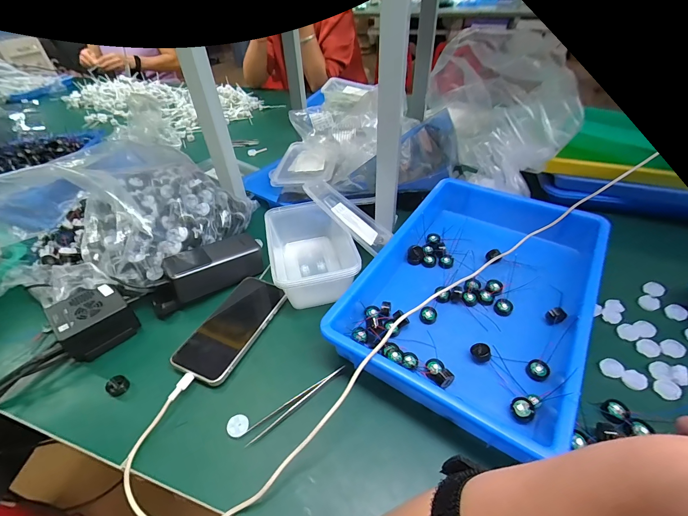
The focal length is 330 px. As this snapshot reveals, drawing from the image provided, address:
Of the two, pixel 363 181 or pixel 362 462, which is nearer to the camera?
pixel 362 462

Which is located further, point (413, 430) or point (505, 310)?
point (505, 310)

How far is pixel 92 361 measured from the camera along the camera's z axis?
0.408 m

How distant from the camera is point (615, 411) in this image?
0.329m

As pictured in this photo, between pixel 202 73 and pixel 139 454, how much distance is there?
50.6 centimetres

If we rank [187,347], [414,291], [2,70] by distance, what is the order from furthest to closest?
[2,70], [414,291], [187,347]

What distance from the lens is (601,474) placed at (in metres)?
0.099

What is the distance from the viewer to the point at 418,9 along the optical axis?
0.609 meters

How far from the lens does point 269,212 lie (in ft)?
1.650

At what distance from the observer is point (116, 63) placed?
1447mm

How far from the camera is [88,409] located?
1.195 feet

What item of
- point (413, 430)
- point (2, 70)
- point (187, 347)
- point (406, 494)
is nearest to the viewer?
point (406, 494)

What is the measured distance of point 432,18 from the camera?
609 millimetres

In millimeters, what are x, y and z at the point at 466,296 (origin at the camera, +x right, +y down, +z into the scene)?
(163, 51, 436)

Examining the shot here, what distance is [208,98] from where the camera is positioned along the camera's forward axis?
519mm

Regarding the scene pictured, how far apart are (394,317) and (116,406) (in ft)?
1.098

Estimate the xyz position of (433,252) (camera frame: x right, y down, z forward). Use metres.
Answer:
(0.138, -0.008, 0.505)

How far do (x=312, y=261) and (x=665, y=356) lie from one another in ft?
1.503

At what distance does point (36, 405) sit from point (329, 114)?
667 millimetres

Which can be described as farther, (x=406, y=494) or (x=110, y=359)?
(x=110, y=359)

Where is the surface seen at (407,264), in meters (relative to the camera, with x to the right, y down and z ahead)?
(0.097, 0.010, 0.499)

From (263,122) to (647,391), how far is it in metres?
1.073

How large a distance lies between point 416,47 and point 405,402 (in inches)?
25.71
